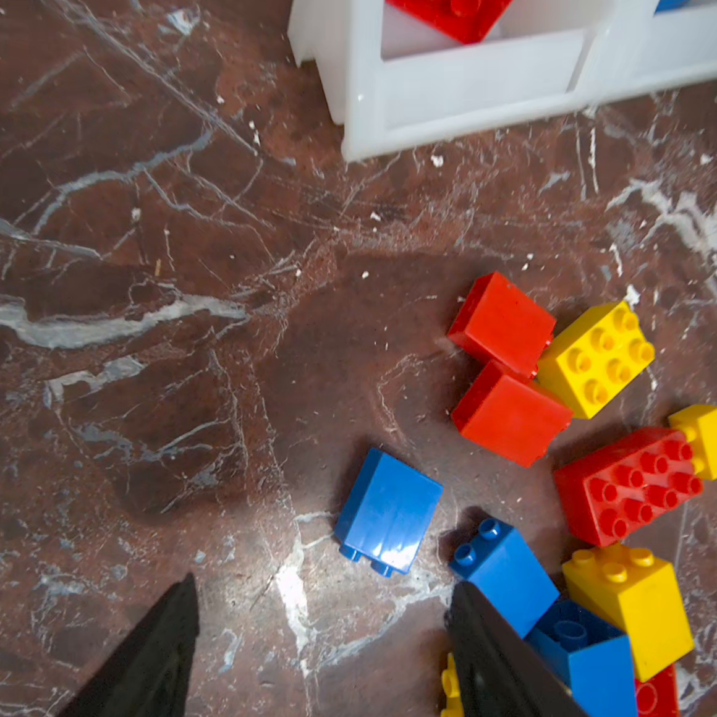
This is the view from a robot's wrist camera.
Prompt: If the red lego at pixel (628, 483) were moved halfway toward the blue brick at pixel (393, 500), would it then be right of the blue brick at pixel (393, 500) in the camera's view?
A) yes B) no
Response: A

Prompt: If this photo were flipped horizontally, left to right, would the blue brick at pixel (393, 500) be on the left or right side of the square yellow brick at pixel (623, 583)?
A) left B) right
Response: B

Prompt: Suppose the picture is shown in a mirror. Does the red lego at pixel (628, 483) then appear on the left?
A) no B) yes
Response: B

